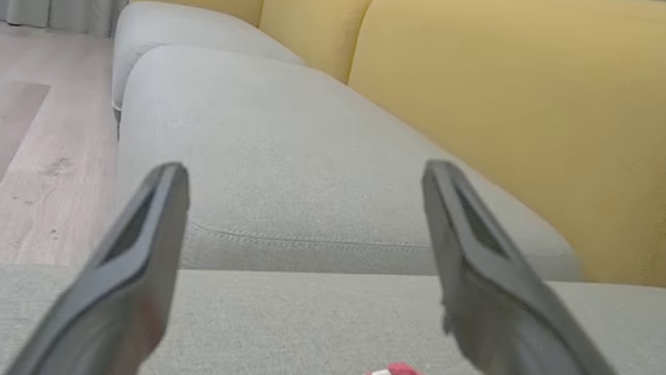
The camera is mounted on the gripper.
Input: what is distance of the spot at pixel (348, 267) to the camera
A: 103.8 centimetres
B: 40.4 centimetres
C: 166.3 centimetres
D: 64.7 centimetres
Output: D
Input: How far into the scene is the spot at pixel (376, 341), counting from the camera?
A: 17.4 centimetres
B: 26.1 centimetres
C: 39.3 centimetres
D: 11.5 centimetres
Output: C
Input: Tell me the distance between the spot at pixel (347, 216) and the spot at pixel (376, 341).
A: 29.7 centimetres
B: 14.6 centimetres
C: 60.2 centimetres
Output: A
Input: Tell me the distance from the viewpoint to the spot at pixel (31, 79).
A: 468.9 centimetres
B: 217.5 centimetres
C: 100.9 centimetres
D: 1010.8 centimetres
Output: B
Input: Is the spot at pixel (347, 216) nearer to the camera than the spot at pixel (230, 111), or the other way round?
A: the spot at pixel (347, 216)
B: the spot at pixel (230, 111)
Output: A
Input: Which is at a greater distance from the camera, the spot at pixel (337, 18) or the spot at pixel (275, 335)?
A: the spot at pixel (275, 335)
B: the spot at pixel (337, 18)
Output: B
